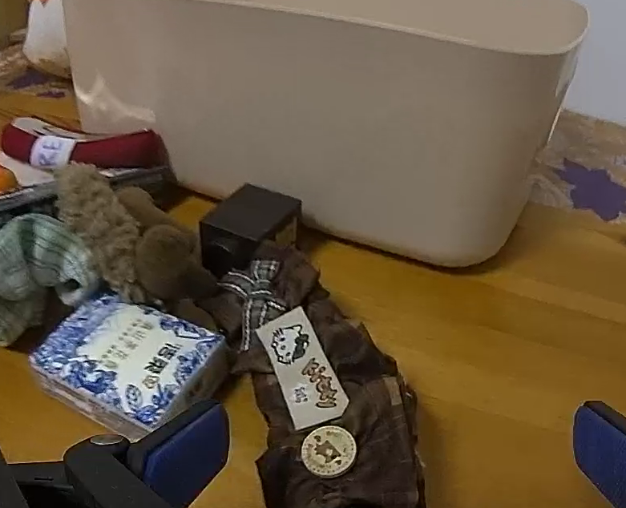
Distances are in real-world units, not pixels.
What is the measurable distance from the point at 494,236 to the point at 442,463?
0.404 feet

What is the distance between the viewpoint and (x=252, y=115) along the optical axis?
28.3cm

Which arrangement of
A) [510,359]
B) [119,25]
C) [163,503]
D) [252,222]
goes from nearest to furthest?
[163,503] < [510,359] < [252,222] < [119,25]

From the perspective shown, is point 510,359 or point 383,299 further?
point 383,299

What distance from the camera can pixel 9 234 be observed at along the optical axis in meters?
0.21

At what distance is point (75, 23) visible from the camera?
310 millimetres

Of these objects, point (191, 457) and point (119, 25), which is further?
point (119, 25)

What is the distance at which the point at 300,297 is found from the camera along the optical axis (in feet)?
0.70

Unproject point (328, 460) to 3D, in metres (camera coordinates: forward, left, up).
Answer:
(0.153, -0.003, -0.055)

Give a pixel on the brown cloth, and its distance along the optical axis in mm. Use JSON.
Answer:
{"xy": [333, 428], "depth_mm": 159}

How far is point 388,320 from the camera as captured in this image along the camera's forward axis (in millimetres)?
263

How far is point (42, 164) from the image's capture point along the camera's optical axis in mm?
303

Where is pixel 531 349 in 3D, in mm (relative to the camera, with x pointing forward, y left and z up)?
(249, -96, -42)

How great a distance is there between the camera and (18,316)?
0.23 meters

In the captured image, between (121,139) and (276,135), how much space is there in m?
0.09

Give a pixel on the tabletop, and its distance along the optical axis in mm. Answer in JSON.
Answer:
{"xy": [572, 317], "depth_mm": 266}

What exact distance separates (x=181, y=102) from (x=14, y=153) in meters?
0.10

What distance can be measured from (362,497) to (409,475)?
14mm

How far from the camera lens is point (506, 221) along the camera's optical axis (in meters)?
0.28
